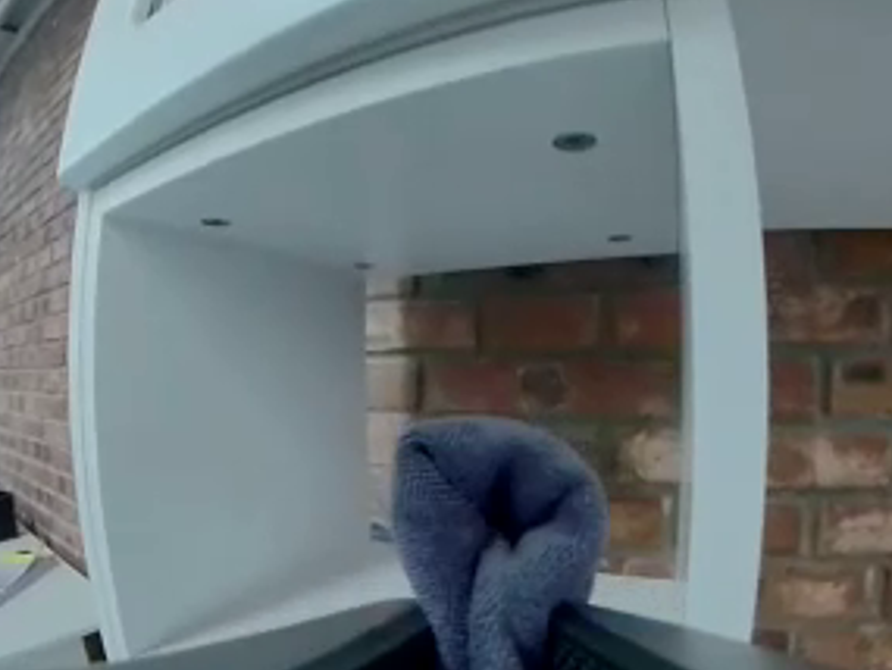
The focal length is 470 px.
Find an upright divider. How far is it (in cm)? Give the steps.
Position in the image: (721, 336)
Endpoints: (682, 311), (764, 309)
Size in the image = √((764 - 682)² + (311 - 309)²) = 82 px
True size ≈ 1.7 cm
Depth = focal length · true size / size in the image = 470 · 1.7 / 82 = 9.7 cm
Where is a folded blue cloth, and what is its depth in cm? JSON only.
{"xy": [502, 580], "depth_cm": 9.6}
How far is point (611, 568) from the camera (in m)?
0.409
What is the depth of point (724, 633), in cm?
9.4
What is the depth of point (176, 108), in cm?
14.5
